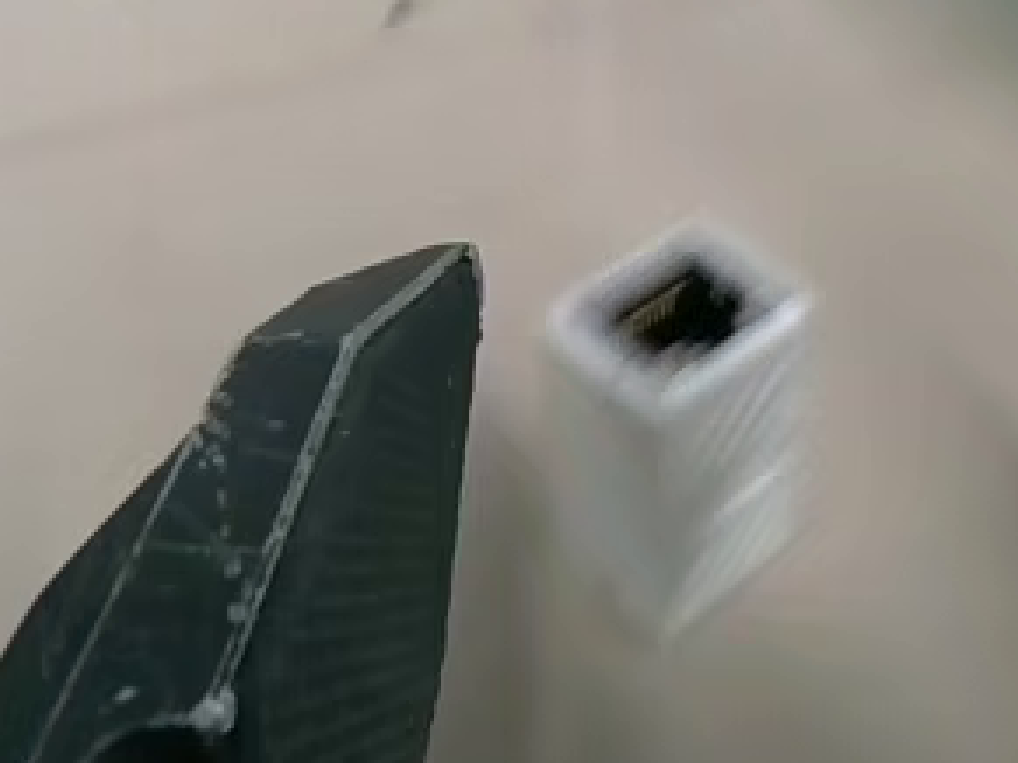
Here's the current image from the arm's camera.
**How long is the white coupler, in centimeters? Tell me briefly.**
Around 3.9 cm long.

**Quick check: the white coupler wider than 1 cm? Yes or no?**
yes

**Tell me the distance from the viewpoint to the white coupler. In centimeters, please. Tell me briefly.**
I'd estimate 11.1 cm.

